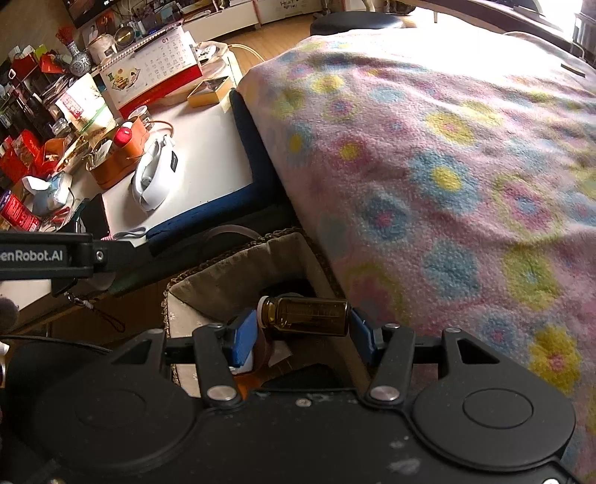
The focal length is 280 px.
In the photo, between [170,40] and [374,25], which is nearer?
[170,40]

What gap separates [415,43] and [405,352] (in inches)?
22.88

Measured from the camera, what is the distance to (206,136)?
49.6cm

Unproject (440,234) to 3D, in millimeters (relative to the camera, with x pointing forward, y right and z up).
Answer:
(203, 106, 8)

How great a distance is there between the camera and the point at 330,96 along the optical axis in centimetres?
33.2

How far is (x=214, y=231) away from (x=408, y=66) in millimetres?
348

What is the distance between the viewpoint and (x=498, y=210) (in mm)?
194

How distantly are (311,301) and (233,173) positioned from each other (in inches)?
13.41

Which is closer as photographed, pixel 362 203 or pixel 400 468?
pixel 400 468

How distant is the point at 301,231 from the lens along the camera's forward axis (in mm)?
302

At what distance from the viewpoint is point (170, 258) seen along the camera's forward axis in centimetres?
40.9

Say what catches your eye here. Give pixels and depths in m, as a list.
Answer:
- amber vial (306,315): 0.127 m
- fabric-lined basket (238,276): 0.317 m

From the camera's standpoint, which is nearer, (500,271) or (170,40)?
(500,271)

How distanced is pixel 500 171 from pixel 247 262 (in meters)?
0.28

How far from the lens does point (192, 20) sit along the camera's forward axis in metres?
1.59

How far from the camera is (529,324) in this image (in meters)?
0.15

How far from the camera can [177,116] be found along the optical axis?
0.58 meters

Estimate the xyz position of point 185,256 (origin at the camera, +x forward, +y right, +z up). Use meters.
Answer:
(0.412, -0.193, -0.019)
